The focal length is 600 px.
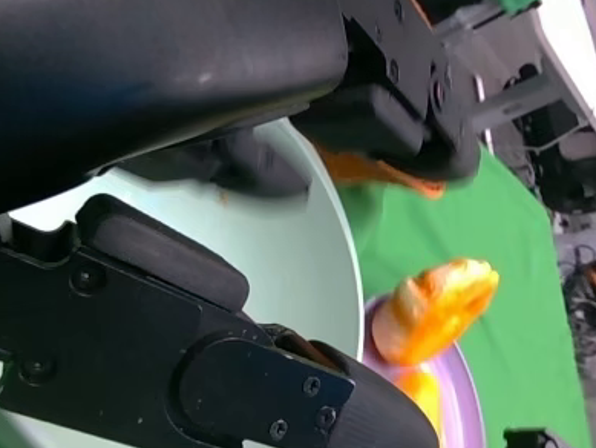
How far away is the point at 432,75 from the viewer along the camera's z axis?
114 mm

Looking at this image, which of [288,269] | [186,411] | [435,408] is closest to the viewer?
[186,411]

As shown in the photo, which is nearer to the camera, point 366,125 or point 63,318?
point 63,318

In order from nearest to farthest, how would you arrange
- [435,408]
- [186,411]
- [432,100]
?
[186,411], [432,100], [435,408]

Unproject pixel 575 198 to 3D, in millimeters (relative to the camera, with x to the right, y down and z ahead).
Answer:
(976, -90, 2030)

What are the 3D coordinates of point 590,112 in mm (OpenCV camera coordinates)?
(680, -260, 1343)

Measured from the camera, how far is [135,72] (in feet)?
0.19

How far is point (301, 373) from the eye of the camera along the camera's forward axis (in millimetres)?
93

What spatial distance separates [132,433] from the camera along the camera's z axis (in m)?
0.08

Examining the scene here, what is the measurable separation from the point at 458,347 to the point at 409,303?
0.448 feet

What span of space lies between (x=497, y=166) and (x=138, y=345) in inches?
31.86

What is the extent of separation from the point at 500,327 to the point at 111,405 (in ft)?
2.12

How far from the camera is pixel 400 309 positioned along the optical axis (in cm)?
42.4

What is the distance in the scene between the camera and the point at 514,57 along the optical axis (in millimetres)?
2460

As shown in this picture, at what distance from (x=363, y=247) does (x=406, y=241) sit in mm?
85

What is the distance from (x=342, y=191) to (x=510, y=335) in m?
0.32

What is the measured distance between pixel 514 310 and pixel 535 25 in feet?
2.30

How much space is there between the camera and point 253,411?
0.291 ft

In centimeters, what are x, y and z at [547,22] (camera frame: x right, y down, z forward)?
(51.4, -41.5, 120.2)

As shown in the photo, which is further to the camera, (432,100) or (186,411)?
(432,100)

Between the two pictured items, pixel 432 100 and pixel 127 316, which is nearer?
pixel 127 316

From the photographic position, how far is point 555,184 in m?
1.98

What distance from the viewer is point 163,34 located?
6.0 centimetres
